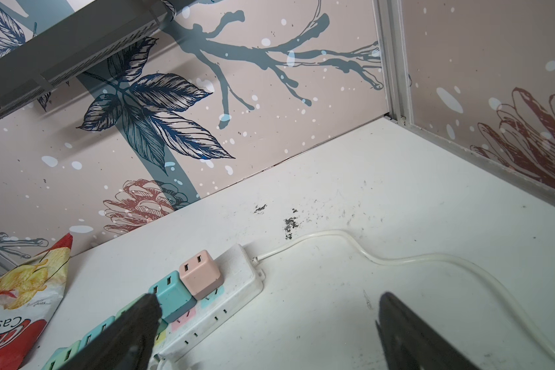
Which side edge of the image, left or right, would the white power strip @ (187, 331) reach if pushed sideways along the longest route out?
right
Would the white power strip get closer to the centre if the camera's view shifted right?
no
